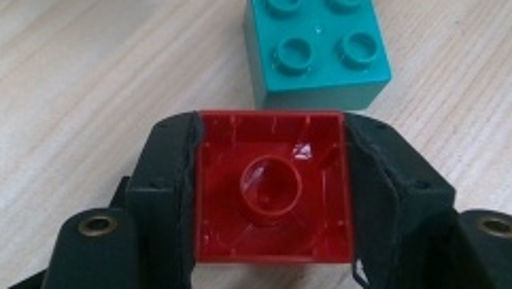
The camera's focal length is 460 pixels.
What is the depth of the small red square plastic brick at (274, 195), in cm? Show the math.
True span ≈ 2.8 cm
Opposite edges: (274, 113), (274, 262)
Apparent span = 262 - 113 = 149 px
Depth = focal length * true span / apparent span = 460 * 2.8 / 149 = 8.6 cm
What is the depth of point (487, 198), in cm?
12.3
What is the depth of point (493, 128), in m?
0.130
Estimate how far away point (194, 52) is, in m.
0.135
